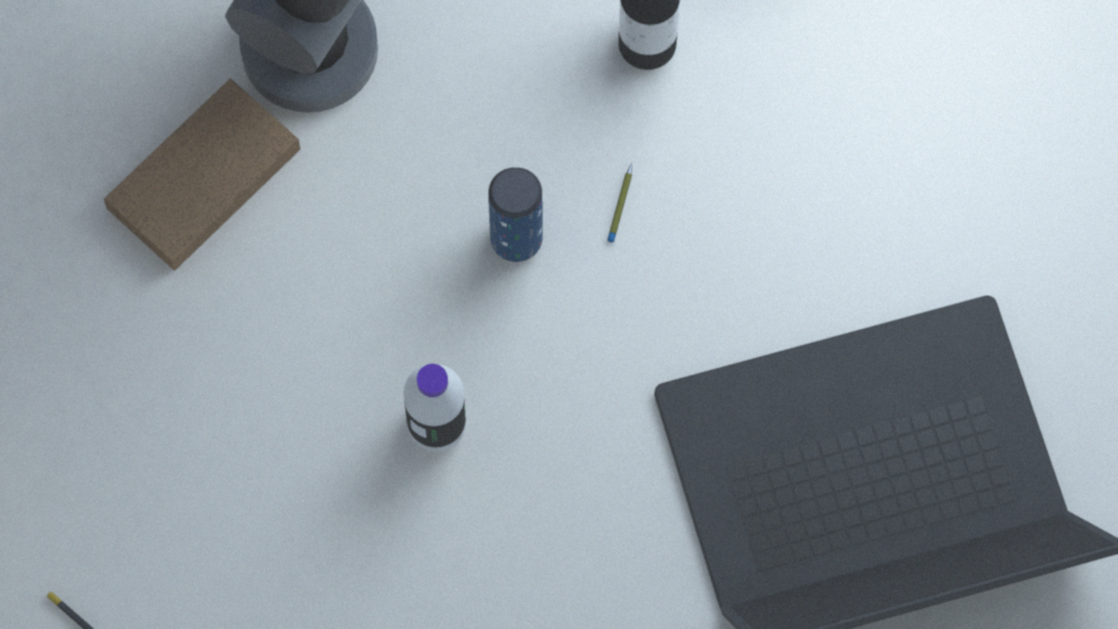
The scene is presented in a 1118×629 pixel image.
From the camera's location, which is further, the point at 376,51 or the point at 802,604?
the point at 376,51

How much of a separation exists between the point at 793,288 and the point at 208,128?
2.002 ft

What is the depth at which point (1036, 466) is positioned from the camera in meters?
3.73

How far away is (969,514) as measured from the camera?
371.6 centimetres

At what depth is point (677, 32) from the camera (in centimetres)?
384.9

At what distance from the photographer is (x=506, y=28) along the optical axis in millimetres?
3898

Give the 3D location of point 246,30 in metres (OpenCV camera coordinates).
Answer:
(-0.308, -0.281, 3.750)

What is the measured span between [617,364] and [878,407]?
0.858 ft

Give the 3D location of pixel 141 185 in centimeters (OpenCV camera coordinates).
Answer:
(-41.9, -12.9, 380.8)

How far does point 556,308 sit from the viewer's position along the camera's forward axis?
12.461 ft

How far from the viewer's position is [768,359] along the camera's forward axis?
3.77 meters

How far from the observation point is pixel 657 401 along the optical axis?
3756 millimetres

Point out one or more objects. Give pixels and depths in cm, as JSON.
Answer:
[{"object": "can", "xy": [515, 214], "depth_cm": 369.0}, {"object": "laptop", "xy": [871, 473], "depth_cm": 372.9}]

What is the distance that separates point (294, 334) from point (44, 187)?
30.1 cm

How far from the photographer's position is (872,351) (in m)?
3.77

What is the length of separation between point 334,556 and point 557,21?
1.997 ft
